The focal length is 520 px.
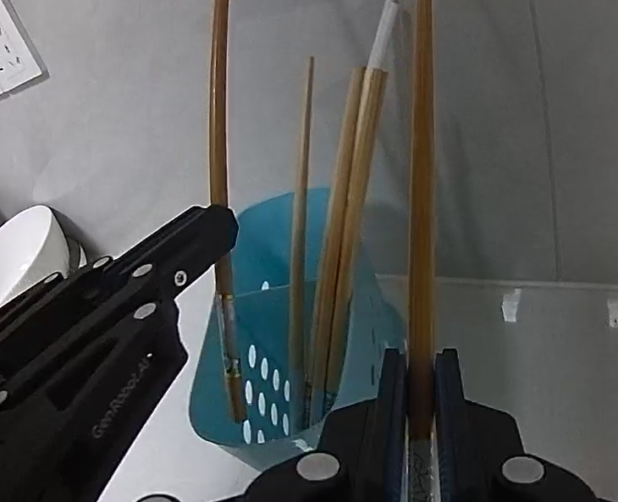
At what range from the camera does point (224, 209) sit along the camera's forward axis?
7.86 inches

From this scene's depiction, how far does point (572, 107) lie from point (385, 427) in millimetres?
223

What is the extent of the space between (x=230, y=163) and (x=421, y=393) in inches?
11.97

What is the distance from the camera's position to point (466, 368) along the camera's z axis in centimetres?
34.2

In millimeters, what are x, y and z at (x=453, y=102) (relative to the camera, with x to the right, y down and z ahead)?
(79, -83, 275)

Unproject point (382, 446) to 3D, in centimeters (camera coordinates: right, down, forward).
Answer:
(1.2, 3.5, 8.9)

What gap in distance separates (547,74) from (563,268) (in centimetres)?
15.8

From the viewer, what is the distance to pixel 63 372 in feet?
0.407

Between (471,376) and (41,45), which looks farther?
(41,45)

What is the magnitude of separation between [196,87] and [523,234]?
0.247 metres

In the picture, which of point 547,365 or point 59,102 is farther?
point 59,102

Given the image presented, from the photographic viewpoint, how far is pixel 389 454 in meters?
0.088

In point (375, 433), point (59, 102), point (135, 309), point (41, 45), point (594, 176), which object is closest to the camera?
point (375, 433)

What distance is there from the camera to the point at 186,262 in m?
0.178

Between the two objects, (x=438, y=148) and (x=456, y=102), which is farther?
(x=438, y=148)

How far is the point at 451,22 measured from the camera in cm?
23.9

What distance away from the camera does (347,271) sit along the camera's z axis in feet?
0.812

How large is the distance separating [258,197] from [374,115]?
0.193m

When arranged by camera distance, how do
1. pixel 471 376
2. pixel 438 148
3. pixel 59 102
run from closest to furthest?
pixel 438 148 < pixel 471 376 < pixel 59 102

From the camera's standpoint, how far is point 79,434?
0.348ft

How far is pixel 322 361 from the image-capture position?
0.867 feet

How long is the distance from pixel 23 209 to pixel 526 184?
624 millimetres

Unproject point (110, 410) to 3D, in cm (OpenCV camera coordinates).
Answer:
(-5.0, 3.8, 11.6)
